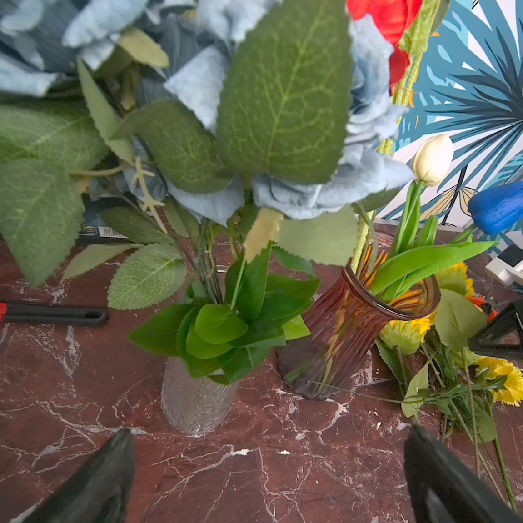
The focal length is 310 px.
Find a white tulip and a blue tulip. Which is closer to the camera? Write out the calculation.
White tulip: at (432, 161), depth ≈ 28.6 cm
Blue tulip: at (499, 205), depth ≈ 24.2 cm
Compare the depths: 24.2 < 28.6
Closer to the camera: blue tulip
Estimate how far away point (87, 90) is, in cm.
9.5
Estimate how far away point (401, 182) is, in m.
0.133
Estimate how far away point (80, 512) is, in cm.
6.7
